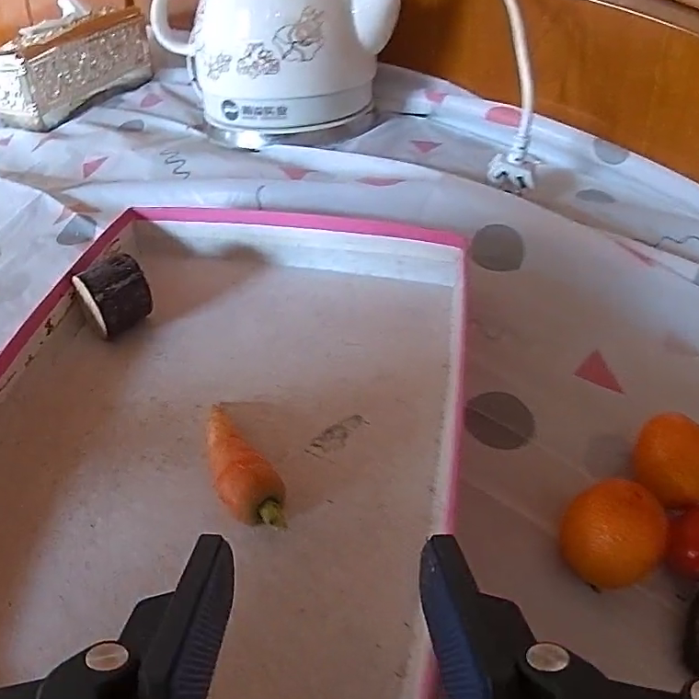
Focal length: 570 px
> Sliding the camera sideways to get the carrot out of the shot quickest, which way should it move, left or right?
right
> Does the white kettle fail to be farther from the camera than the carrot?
no
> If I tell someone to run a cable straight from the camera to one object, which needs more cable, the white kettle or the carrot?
the white kettle
